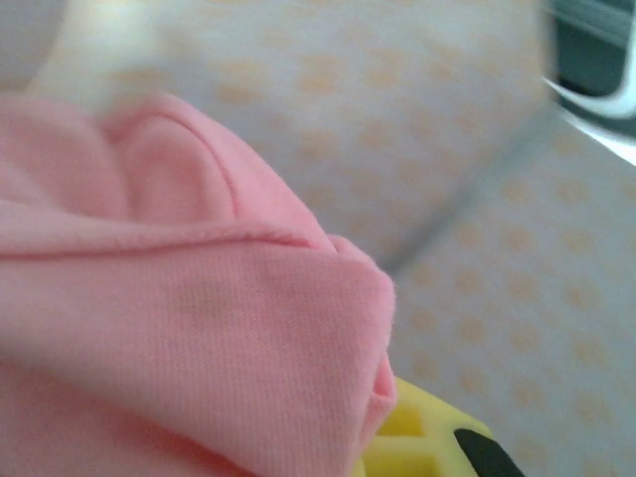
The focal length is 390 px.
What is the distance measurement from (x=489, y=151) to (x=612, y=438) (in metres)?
0.518

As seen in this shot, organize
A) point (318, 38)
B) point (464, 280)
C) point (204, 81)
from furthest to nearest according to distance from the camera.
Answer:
point (464, 280) > point (318, 38) > point (204, 81)

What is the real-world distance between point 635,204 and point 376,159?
0.471m

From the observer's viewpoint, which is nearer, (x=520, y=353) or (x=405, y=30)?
(x=405, y=30)

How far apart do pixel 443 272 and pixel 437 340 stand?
0.453ft

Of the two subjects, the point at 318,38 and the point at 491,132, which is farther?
the point at 491,132

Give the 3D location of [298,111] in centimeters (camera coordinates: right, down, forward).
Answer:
(-1.7, -14.7, 45.0)

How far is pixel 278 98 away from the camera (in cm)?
42.3

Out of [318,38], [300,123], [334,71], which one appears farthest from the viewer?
[300,123]

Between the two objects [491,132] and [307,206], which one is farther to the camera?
[491,132]

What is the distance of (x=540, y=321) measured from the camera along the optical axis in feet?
2.297

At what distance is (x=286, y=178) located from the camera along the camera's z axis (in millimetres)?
518

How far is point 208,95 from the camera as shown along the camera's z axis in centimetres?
38.0

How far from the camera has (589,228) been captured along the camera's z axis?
69.3 cm

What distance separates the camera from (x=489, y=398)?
71.3cm

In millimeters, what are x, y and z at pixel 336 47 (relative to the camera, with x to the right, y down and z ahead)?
(25, -205, 414)

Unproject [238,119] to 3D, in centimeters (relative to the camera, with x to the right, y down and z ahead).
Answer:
(-8.0, -12.8, 41.6)

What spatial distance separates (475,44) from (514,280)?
438mm

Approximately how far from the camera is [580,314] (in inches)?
26.36

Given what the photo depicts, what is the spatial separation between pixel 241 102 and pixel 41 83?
173 millimetres

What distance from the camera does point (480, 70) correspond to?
56.1cm

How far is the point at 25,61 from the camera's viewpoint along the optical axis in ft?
0.939

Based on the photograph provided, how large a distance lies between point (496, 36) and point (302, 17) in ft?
1.015
